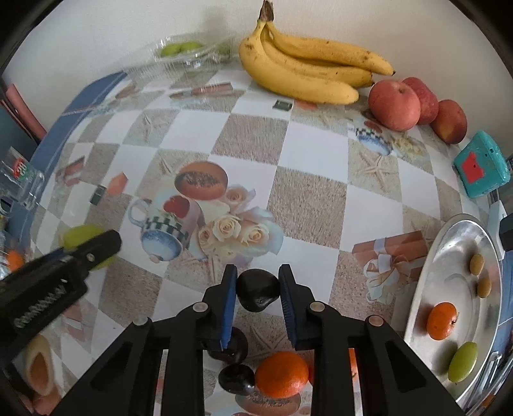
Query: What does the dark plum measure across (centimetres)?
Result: Around 2.7 centimeters, I'd say.
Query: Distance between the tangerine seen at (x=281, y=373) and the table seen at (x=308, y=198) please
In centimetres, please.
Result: My estimate is 13.6 centimeters.
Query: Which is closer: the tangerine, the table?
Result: The tangerine, I think.
